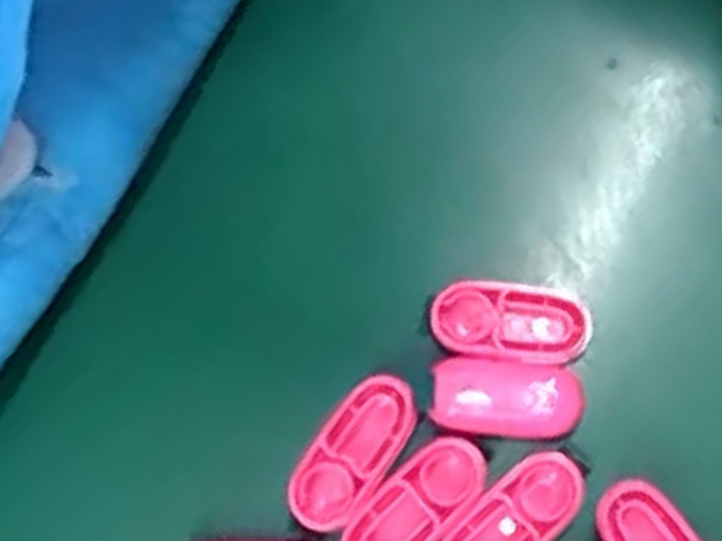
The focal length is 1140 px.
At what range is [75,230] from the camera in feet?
0.848

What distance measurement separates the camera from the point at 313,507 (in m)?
0.250

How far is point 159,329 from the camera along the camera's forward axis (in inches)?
13.75

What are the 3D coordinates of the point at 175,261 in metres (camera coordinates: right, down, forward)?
(-0.052, -0.004, 0.350)

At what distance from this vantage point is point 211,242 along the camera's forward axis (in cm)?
34.8

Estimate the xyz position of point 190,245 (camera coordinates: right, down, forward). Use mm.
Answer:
(-48, -8, 349)

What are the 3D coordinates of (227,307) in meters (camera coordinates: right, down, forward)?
(-0.037, 0.010, 0.349)

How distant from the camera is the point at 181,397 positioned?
34.8 centimetres

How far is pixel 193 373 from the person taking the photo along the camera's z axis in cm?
34.8

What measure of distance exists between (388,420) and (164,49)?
0.094 meters

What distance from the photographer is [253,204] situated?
34.6cm

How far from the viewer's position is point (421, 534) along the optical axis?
0.246 metres

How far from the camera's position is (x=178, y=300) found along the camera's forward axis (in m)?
0.350
